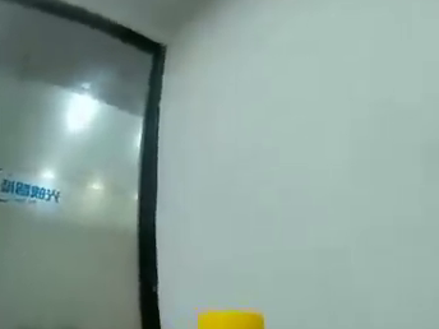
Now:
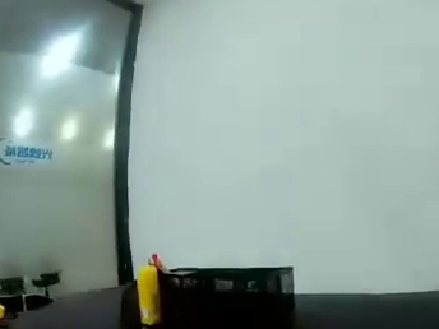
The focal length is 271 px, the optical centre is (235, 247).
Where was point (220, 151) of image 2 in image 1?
[284, 184]
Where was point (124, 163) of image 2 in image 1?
[150, 218]
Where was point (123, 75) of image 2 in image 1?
[147, 118]
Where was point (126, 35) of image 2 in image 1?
[149, 77]
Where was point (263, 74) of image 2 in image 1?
[327, 84]
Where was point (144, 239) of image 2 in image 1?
[175, 309]
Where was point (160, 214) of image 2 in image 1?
[200, 279]
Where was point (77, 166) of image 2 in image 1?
[91, 216]
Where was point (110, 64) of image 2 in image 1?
[134, 104]
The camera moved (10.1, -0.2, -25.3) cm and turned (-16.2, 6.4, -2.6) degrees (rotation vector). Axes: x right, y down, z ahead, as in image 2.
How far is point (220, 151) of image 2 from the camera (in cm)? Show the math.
Same point in image 1: (284, 184)
Lens distortion: too large to triangulate
Estimated depth ~ 78.3 cm
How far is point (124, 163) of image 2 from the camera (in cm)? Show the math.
Same point in image 1: (150, 218)
Lens distortion: too large to triangulate
Estimated depth ~ 105.8 cm
